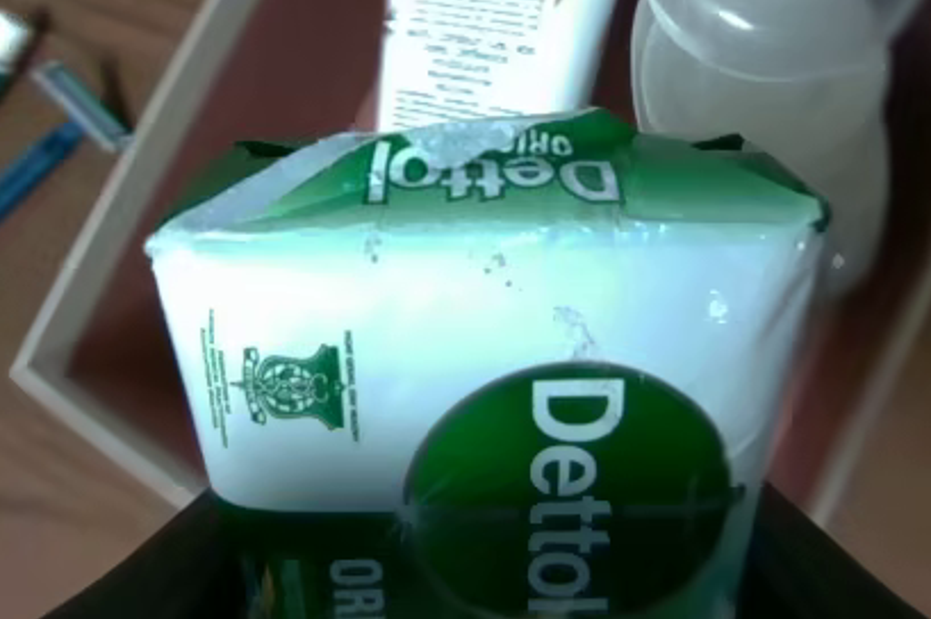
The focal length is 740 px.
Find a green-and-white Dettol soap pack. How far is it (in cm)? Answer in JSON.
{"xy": [488, 356], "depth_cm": 6.0}
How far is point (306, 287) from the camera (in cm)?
5.8
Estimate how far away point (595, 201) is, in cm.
6.0
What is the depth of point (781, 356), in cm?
6.0
